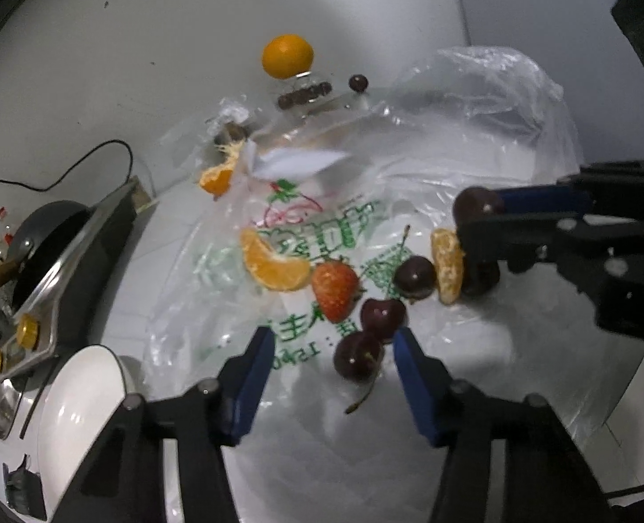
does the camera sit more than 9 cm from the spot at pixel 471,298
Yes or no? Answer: yes
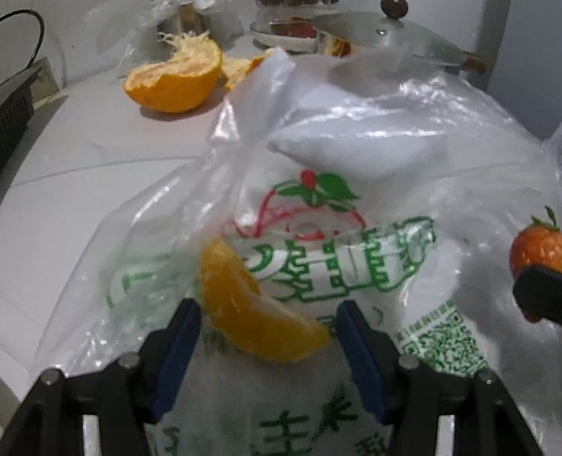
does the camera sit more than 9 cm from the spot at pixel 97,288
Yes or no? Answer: yes
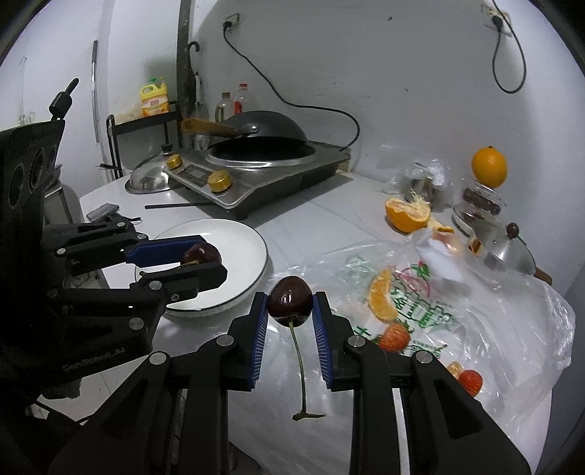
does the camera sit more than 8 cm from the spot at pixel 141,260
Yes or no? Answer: yes
